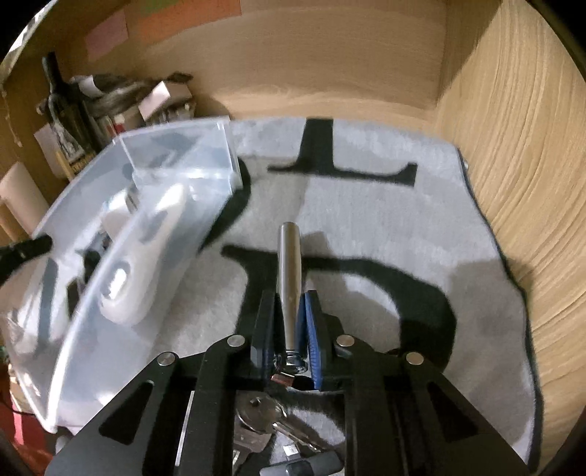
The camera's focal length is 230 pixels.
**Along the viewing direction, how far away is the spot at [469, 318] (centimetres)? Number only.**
11.9

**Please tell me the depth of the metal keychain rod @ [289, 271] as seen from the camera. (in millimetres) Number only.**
128

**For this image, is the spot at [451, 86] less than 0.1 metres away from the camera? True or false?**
false

